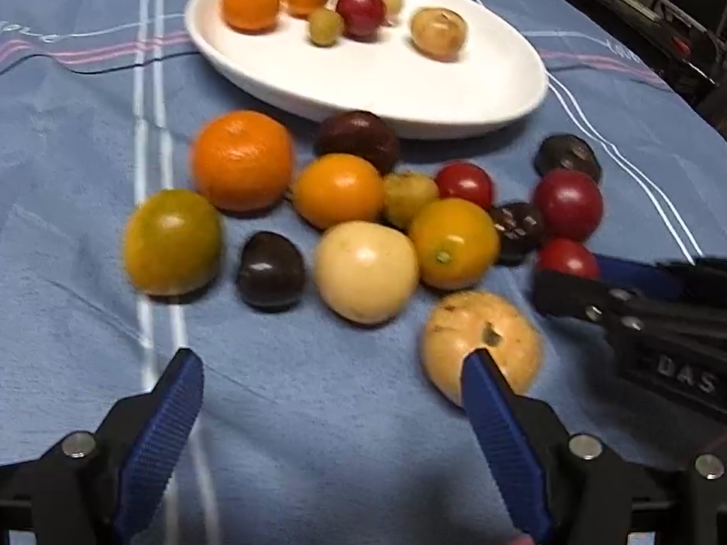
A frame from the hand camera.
1. If the camera rolled a full turn around its lens axis, which side of the image would the white plate near (495,84) be on, right or left? Return JSON.
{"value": "right"}
2. If the arm picks up objects in order from the right of the image to the left, which does it grab first, the tan round fruit near (366,267) or the red fruit near (565,196)? Return JSON.
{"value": "the red fruit"}
3. Which side should I shove the red fruit near (565,196) from, left or right, so it slides out of the frame across the closer side edge? Return JSON.
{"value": "left"}
